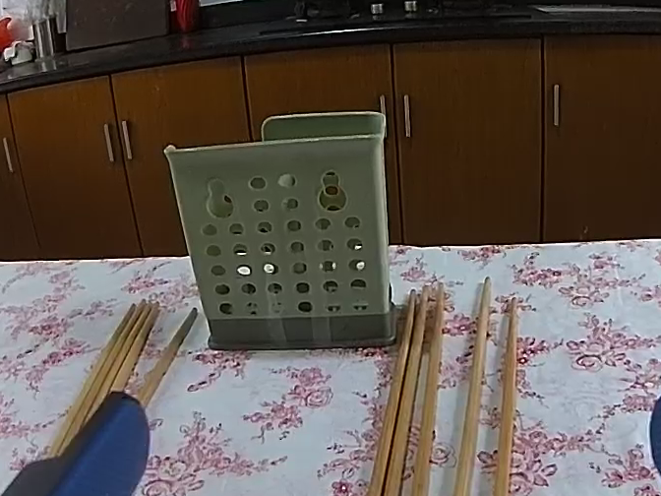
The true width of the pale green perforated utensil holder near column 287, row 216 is 0.128 m.
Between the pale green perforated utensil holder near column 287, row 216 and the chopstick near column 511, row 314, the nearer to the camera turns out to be the pale green perforated utensil holder.
